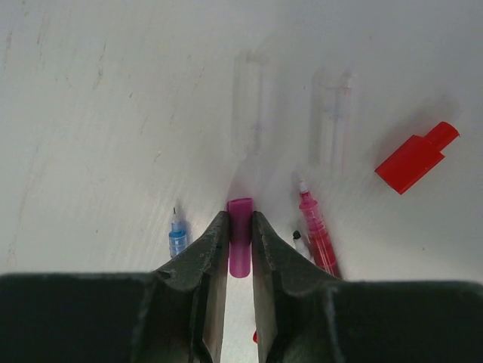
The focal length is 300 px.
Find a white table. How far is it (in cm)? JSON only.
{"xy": [113, 91], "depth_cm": 14.2}
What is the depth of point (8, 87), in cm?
14.8
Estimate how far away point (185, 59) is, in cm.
13.4
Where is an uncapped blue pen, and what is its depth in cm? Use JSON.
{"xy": [177, 237], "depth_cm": 15.3}
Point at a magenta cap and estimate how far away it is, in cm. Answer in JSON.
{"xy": [241, 246], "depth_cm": 14.9}
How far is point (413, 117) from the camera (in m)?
0.128
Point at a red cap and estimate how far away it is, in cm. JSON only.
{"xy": [416, 156], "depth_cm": 12.5}
